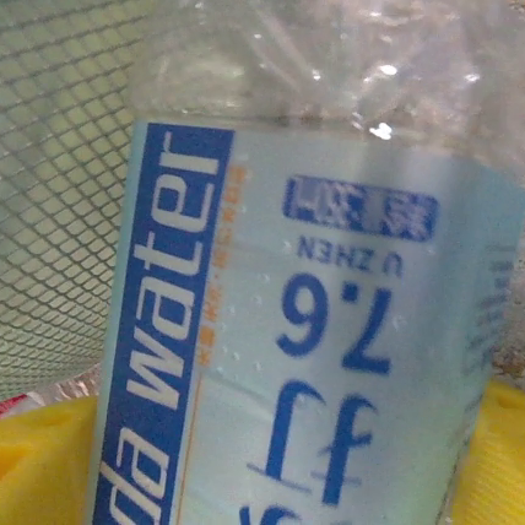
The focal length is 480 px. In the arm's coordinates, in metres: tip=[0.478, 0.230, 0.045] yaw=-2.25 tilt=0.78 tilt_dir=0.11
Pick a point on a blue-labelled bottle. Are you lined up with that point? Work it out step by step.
Blue-labelled bottle: pixel (328, 199)
Spot straight below the gripper: (270, 412)
Offset right in the image: about 0.030 m
Offset up in the image: about 0.036 m
Image right, in the arm's axes = (cos(yaw), sin(yaw)) = (cos(-2.25), sin(-2.25)) = (-0.628, -0.778)
Image up, in the arm's axes = (-sin(yaw), cos(yaw)) = (0.778, -0.628)
Move = offset right * image right + offset up * image up = 0.030 * (-0.628, -0.778) + 0.036 * (0.778, -0.628) = (0.009, -0.046) m
Target = tip + move = (0.478, 0.230) + (0.009, -0.046) = (0.487, 0.184) m
Distance to move = sqrt(0.009^2 + (-0.046)^2) = 0.047 m
Lined up (within 0.02 m)? 0.047 >= 0.02, so no
